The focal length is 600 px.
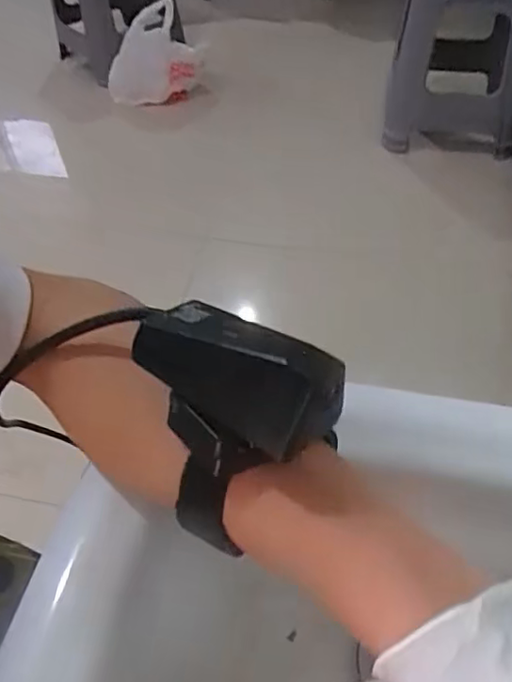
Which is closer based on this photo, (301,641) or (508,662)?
(508,662)

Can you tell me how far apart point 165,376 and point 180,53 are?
1721mm

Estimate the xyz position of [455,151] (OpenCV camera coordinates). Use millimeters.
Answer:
(577, -544, 1746)

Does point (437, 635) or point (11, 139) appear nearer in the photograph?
point (437, 635)

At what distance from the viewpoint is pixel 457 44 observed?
1719 mm

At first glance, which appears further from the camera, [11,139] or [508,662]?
[11,139]

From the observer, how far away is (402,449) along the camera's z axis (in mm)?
280

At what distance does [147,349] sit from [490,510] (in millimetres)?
181

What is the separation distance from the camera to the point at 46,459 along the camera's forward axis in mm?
1143

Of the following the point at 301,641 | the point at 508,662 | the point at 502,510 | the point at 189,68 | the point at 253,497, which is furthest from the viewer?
the point at 189,68

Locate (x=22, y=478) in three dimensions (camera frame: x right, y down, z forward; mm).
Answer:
(-443, 263, 1136)

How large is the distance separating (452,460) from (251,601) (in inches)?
6.37

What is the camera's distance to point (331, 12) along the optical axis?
2.040 meters

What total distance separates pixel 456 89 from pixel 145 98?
0.931 m

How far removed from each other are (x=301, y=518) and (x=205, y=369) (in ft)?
0.193

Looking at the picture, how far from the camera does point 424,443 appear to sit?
28.1 cm

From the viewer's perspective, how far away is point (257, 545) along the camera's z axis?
20.6 centimetres

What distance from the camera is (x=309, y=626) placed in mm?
382

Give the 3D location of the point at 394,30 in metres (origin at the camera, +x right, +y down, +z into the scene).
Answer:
(0.434, -0.962, 1.905)

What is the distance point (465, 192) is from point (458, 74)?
0.338 metres

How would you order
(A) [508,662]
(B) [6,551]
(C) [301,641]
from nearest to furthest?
(A) [508,662]
(C) [301,641]
(B) [6,551]

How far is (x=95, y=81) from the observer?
186.0cm

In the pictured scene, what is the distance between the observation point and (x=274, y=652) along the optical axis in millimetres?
374
